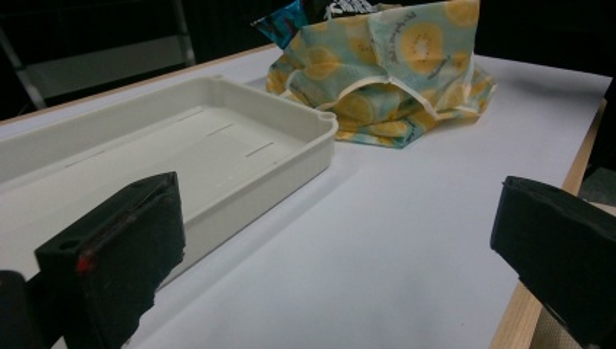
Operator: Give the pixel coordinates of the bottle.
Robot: No bottle in view, so I can't say.
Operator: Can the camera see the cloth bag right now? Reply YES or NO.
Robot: YES
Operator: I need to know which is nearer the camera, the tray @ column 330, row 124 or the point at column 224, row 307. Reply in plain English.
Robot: The point at column 224, row 307 is in front.
